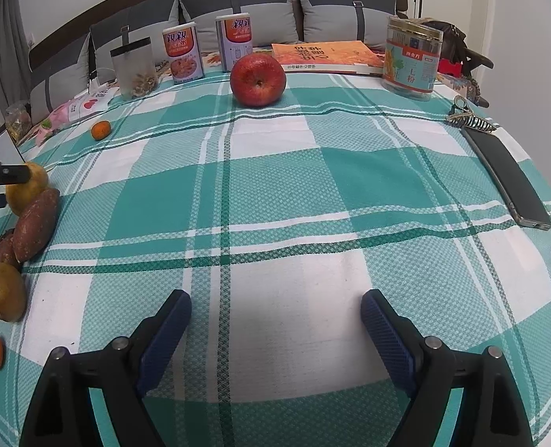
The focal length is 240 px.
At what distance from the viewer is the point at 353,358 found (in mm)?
99

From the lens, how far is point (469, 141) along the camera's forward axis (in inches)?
8.54

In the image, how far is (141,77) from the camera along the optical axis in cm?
35.8

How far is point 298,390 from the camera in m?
0.091

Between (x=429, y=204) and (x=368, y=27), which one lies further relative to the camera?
(x=368, y=27)

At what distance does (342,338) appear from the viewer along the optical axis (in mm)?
105

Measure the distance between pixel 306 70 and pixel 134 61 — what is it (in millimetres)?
323

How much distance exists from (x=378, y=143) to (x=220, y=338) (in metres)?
0.205

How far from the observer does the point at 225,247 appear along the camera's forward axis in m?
0.144

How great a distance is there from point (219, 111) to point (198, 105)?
0.152ft

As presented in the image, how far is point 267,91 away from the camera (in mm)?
249

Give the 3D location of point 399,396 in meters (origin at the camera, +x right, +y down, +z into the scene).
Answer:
(0.059, 0.082, 0.082)

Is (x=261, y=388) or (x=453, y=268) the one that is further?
(x=453, y=268)

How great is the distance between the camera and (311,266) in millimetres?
133

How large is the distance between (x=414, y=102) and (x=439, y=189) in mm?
206

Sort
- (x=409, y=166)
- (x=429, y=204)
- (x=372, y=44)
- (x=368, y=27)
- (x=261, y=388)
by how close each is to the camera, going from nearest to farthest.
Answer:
(x=261, y=388) → (x=429, y=204) → (x=409, y=166) → (x=368, y=27) → (x=372, y=44)

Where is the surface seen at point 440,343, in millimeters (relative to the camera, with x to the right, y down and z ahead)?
(59, 43, 64)

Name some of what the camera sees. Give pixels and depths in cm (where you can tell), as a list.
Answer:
- hair clip (469,119): 23.3 cm
- phone (508,184)
- jar (413,58): 25.2 cm
- red apple (258,80): 23.9 cm
- orange book (326,56): 36.8 cm
- clear container (135,68)
